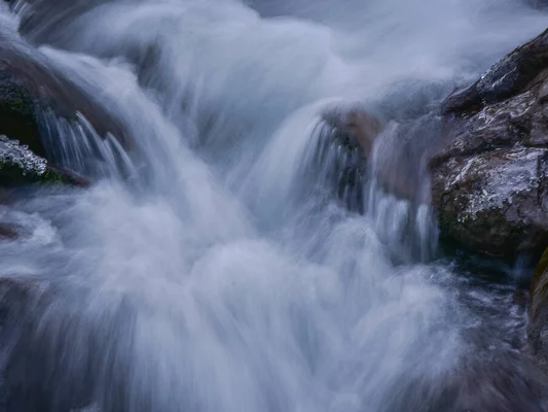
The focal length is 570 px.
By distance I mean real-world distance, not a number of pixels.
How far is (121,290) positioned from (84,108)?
2.92 m

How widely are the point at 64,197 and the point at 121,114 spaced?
67.1 inches

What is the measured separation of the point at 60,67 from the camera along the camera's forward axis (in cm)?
802

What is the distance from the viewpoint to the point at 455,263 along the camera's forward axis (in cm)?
587

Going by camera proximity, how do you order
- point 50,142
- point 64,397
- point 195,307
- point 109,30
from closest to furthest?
point 64,397
point 195,307
point 50,142
point 109,30

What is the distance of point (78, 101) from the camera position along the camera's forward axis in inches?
289

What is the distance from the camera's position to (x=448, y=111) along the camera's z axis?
698 centimetres

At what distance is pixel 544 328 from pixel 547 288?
0.34m

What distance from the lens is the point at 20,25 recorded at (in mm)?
9513

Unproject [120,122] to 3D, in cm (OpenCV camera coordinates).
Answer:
(-208, -114, 768)

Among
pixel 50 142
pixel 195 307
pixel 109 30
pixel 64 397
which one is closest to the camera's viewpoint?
pixel 64 397

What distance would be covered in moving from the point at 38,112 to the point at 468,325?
533cm

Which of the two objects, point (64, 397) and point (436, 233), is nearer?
point (64, 397)

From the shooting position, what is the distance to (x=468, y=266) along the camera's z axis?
5.78m

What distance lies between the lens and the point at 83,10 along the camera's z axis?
32.7 feet

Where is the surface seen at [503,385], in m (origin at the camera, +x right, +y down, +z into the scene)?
(1.76, 1.38, 4.40)

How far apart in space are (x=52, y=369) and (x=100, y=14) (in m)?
7.04

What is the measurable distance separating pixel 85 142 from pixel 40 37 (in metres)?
3.31

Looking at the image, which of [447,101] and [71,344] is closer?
[71,344]

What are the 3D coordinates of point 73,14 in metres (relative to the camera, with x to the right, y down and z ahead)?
(-3.49, -3.32, 9.85)

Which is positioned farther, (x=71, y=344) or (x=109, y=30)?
(x=109, y=30)

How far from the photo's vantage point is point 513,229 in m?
5.37

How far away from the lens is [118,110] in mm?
7815
